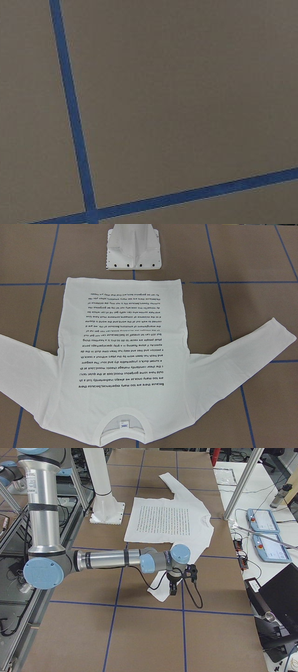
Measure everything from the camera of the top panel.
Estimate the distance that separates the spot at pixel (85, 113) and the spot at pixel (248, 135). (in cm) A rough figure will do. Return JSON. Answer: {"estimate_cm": 15}
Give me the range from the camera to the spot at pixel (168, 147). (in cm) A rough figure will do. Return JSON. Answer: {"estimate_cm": 43}
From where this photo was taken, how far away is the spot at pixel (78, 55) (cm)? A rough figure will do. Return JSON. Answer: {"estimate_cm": 46}
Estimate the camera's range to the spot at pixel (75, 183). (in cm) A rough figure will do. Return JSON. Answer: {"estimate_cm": 43}
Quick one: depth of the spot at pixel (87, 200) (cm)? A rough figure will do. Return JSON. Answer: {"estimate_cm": 43}
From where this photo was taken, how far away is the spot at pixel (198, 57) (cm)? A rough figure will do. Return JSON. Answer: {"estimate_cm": 45}
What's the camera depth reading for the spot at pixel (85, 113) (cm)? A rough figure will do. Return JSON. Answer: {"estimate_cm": 45}
